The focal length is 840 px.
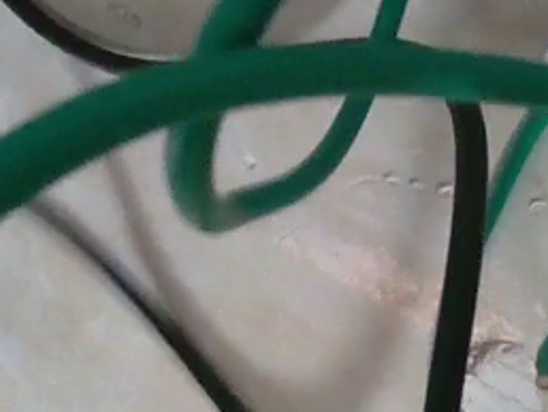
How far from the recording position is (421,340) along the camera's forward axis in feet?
0.359

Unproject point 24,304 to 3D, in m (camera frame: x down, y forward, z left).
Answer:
(0.018, 0.157, 0.043)

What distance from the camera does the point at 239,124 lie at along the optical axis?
0.122m

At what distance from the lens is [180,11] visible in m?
0.126

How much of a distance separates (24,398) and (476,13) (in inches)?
4.34

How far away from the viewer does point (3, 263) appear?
6.25 inches

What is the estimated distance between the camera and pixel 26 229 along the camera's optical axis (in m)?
0.153

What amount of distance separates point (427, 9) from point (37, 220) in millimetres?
81

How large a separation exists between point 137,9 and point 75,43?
0.013 meters

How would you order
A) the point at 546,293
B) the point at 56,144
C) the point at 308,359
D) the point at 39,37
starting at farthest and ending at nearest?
the point at 39,37 → the point at 308,359 → the point at 546,293 → the point at 56,144

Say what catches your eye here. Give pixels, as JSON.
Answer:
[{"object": "single black cable", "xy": [450, 389]}]

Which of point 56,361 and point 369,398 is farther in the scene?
point 56,361

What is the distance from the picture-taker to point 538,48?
0.095m

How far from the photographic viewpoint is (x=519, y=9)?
9.6cm

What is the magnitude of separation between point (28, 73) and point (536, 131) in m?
0.087

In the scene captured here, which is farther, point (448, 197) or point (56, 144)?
point (448, 197)

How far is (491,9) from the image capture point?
0.098 m

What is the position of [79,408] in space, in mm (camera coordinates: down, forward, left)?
(36, 153, 34)
